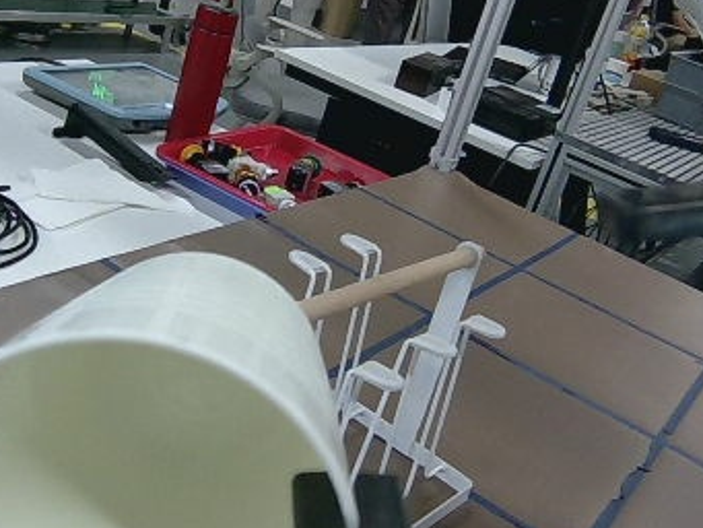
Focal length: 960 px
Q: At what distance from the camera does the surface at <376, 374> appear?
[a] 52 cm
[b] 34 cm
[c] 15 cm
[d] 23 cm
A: a
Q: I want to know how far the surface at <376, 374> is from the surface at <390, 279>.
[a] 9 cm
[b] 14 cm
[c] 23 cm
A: a
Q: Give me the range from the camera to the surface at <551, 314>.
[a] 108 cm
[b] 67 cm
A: a
